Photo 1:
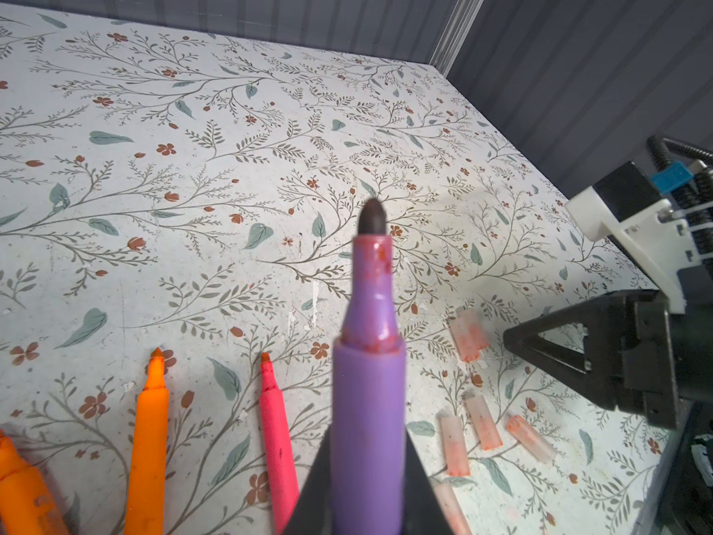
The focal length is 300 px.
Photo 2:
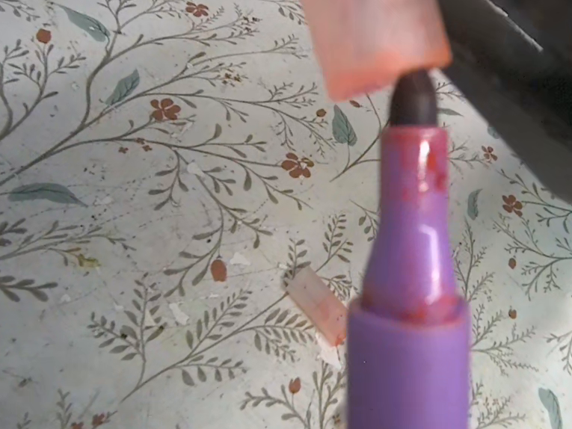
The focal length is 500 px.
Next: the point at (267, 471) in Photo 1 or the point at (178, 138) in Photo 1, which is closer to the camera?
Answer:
The nearer to the camera, of the point at (267, 471) in Photo 1 and the point at (178, 138) in Photo 1, is the point at (267, 471) in Photo 1.
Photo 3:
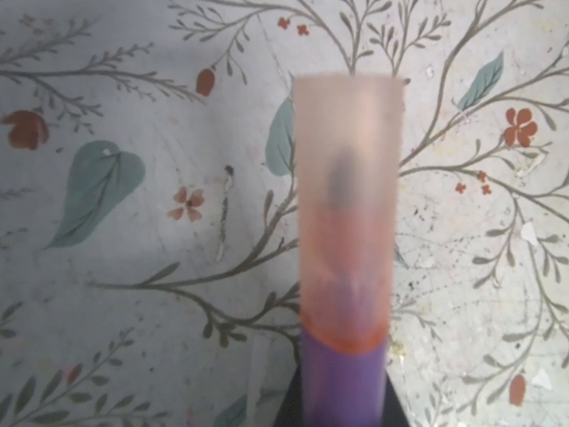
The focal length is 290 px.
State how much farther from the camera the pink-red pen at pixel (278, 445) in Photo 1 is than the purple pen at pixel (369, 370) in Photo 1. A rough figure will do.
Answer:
From the viewpoint, the pink-red pen at pixel (278, 445) in Photo 1 is farther than the purple pen at pixel (369, 370) in Photo 1 by approximately 128 mm.
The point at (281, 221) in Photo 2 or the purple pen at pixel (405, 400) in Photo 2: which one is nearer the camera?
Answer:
Comparing how far the point at (281, 221) in Photo 2 and the purple pen at pixel (405, 400) in Photo 2 are from the camera, the nearer is the purple pen at pixel (405, 400) in Photo 2.
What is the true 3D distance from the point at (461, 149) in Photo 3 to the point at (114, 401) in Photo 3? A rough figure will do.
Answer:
Straight-line distance, the point at (461, 149) in Photo 3 to the point at (114, 401) in Photo 3: 138 mm.
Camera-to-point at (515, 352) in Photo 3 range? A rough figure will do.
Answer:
The image puts the point at (515, 352) in Photo 3 at a depth of 100 mm.
